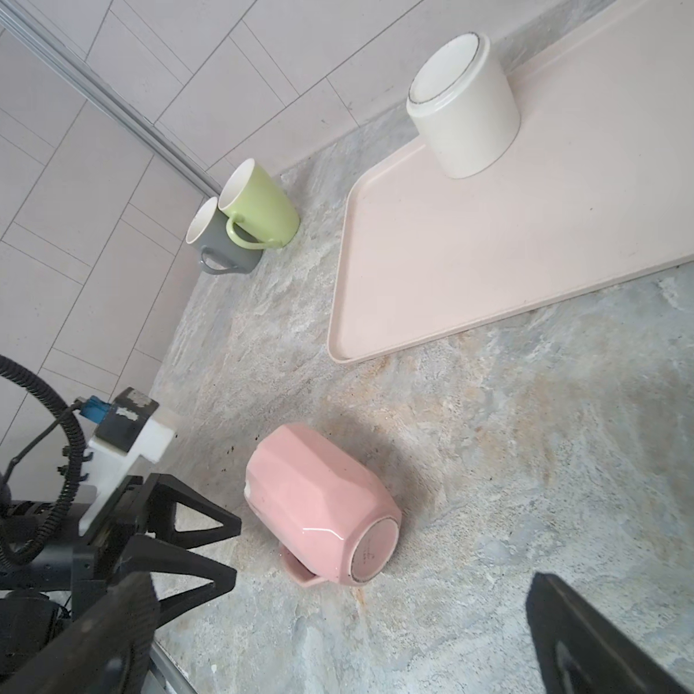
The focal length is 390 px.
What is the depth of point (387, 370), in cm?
37.0
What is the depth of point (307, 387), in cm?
43.9
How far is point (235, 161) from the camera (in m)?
0.792
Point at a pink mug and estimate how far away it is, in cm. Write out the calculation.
Pixel: (321, 502)
Endpoints: (269, 435), (371, 578)
Size in pixels = √((371 − 269)² + (578 − 435)²) = 176 px
Real size ≈ 12.9 cm
Depth = focal length × real size ÷ size in pixels = 390 × 12.9 ÷ 176 = 28.6 cm
